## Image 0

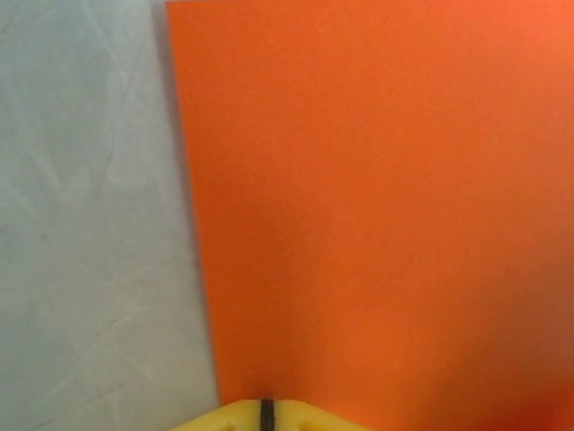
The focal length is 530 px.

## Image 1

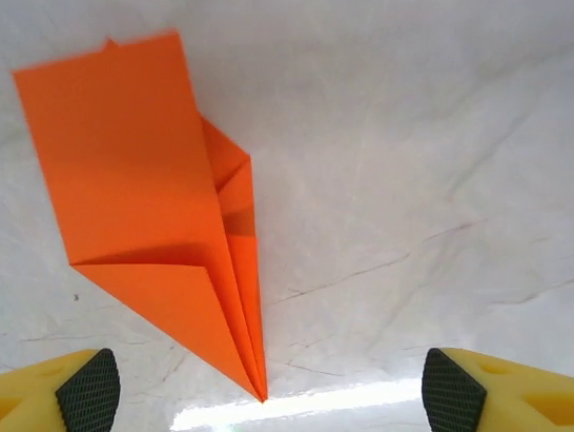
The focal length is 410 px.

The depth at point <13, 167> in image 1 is 8 inches.
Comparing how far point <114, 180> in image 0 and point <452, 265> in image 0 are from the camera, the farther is point <452, 265> in image 0.
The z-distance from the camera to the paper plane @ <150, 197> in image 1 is 8 inches.
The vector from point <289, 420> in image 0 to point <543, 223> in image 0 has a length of 3 inches.
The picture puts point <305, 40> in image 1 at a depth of 9 inches.
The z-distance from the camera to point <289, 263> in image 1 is 9 inches.
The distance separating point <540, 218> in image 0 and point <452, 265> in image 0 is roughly 1 inch.
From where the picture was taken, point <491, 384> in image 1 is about 3 inches away.
